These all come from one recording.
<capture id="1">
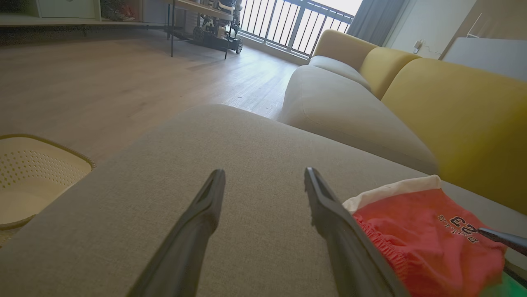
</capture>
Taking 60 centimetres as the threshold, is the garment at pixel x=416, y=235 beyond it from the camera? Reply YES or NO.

NO

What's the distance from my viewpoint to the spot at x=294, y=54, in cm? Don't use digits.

Three hundred fifty-seven centimetres

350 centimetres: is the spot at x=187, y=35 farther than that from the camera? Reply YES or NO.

NO

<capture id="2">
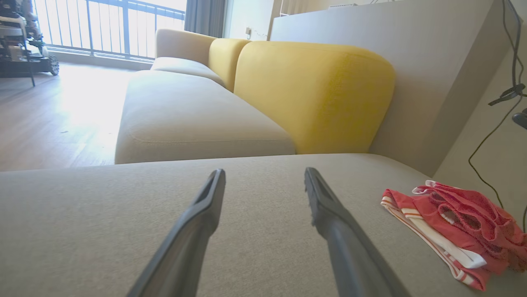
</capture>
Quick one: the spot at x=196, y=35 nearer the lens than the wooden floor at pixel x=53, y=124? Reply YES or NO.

NO

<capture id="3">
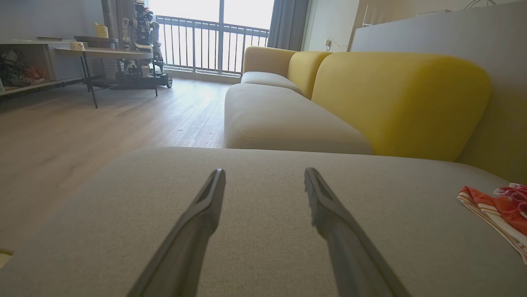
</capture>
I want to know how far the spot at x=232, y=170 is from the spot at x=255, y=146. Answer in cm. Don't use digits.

Thirty-one centimetres

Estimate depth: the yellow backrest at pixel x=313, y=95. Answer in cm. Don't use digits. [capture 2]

Seventy-two centimetres

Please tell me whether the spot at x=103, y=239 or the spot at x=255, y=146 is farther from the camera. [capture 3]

The spot at x=255, y=146

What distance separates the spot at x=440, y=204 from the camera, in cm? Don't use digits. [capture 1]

Thirty-four centimetres

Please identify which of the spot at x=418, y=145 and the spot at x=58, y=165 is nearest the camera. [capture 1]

The spot at x=58, y=165

